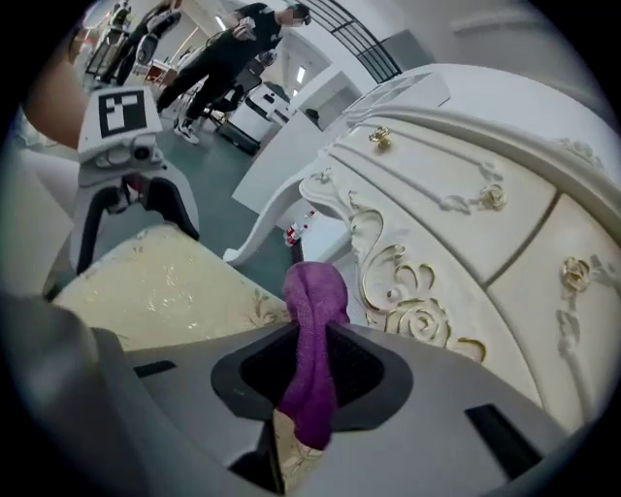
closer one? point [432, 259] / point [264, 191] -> Point [432, 259] sits closer.
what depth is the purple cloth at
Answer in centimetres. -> Close to 11 cm.
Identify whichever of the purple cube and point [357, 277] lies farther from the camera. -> This photo doesn't show any purple cube.
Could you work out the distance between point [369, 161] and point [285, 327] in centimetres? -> I get 23 cm.
